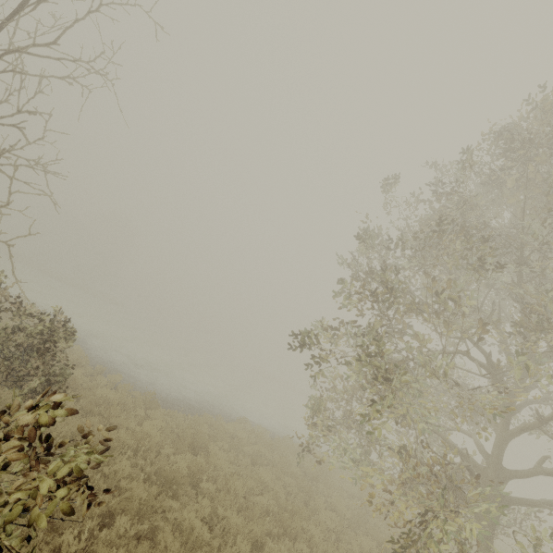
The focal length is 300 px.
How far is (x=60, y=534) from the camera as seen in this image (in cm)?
467

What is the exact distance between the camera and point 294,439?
1888 cm

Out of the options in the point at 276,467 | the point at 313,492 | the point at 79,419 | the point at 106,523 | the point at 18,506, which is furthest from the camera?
the point at 276,467

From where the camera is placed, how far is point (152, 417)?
9921 millimetres

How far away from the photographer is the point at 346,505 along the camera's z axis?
36.9 ft

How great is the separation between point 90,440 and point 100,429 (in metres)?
0.21

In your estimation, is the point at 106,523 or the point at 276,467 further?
the point at 276,467

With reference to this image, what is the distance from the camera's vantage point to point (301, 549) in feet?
22.5

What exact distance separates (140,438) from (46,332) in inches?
146

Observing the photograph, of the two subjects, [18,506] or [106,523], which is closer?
[18,506]

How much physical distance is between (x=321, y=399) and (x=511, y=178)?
336 inches

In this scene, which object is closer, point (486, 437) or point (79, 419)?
point (486, 437)

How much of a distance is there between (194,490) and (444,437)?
24.7ft

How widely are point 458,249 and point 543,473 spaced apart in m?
6.38

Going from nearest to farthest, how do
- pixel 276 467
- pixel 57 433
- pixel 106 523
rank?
1. pixel 106 523
2. pixel 57 433
3. pixel 276 467

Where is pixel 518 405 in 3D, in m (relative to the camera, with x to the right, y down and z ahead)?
(7.38, 3.93, 8.91)

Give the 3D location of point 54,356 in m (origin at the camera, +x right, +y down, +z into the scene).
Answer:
(-5.29, 1.90, 7.13)

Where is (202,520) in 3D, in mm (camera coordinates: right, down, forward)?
(-1641, 5450, 6650)
